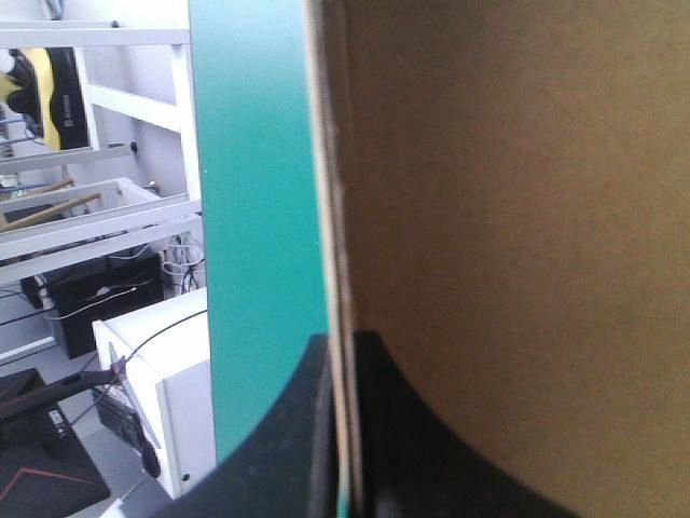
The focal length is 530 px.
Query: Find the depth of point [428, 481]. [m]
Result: Approx. 0.064 metres.
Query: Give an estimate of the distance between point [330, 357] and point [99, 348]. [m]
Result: Approx. 1.872 metres.
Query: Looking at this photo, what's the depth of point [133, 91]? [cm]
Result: Approx. 240.7 centimetres.
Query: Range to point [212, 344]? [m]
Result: Approx. 0.571 metres.
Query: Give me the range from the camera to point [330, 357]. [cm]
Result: Approx. 10.3 centimetres.
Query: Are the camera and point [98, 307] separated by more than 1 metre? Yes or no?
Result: Yes.
